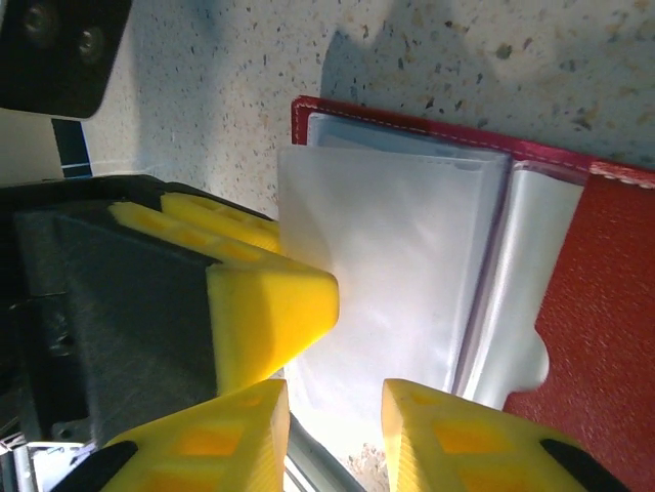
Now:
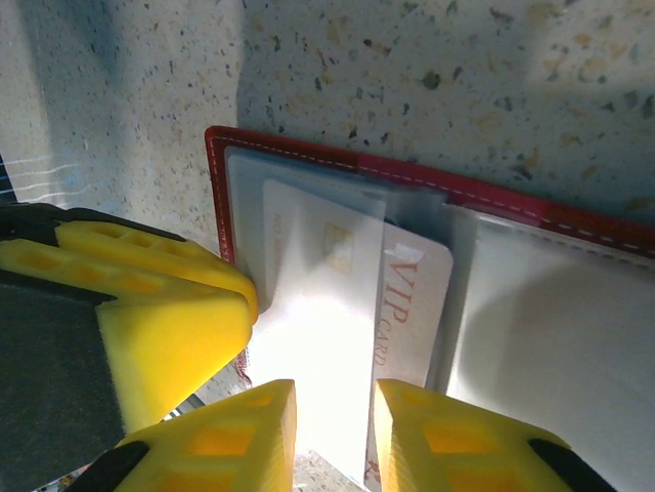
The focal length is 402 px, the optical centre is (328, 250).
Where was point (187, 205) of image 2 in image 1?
[266, 183]
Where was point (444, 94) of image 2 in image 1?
[515, 62]
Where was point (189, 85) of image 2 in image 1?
[280, 74]
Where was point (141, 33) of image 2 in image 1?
[240, 32]
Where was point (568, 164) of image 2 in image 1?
[625, 113]
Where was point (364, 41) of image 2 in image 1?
[445, 23]
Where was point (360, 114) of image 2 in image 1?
[438, 86]
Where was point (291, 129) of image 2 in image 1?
[372, 105]
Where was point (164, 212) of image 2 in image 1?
[242, 193]
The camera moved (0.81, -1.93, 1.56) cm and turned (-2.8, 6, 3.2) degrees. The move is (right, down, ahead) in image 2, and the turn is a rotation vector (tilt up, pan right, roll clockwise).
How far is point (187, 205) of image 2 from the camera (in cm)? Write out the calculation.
In image 1: (266, 183)
Lens distortion: small
Corrected for the turn = (266, 183) rotated by (2.8, -6, -3.2) degrees = (217, 166)
Disparity in y = 166 - 205 = -39 px
Pixels from centre = 166 - 250 = -84 px
Depth = (focal length · move down - pixels from centre · move ahead) / disparity = (402 · (-1.93) - (-84) · 1.56) / (-39) = (-775.86 - (-131.04)) / (-39) = -644.82 / (-39) = 16.5 cm
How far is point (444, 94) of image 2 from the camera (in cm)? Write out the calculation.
In image 1: (515, 62)
Lens distortion: small
Corrected for the turn = (515, 62) rotated by (2.8, -6, -3.2) degrees = (459, 37)
Disparity in y = 37 - 94 = -57 px
Pixels from centre = 37 - 250 = -213 px
Depth = (focal length · move down - pixels from centre · move ahead) / disparity = (402 · (-1.93) - (-213) · 1.56) / (-57) = (-775.86 - (-332.28)) / (-57) = -443.58 / (-57) = 7.8 cm
